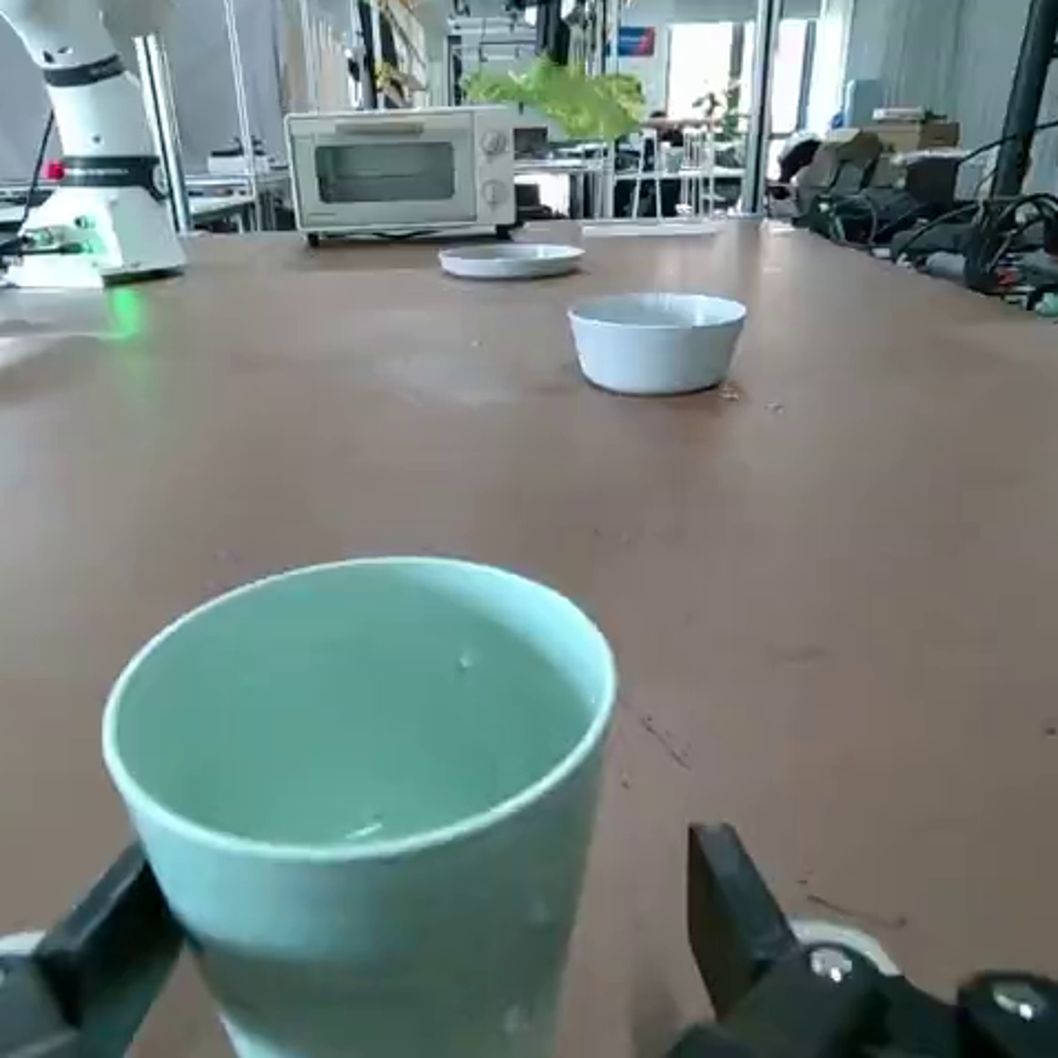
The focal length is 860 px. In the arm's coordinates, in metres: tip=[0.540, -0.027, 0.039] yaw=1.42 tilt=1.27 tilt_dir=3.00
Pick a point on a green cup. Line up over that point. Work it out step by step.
Green cup: pixel (358, 781)
Spot straight below the gripper: (454, 990)
Error right in the picture: about -0.017 m
Error up in the picture: about 0.010 m
Picture right, in the arm's axes = (cos(yaw), sin(yaw)) = (cos(1.42), sin(1.42)) = (0.150, 0.989)
Picture up, in the arm's axes = (-sin(yaw), cos(yaw)) = (-0.989, 0.150)
Move = error right * picture right + error up * picture up = -0.017 * (0.150, 0.989) + 0.010 * (-0.989, 0.150) = (-0.012, -0.015) m
New position = tip + move = (0.540, -0.027) + (-0.012, -0.015) = (0.528, -0.042) m
Length of the move = sqrt((-0.012)^2 + (-0.015)^2) = 0.019 m
Lined up to begin with (within 0.02 m)? 0.019 < 0.02, so yes
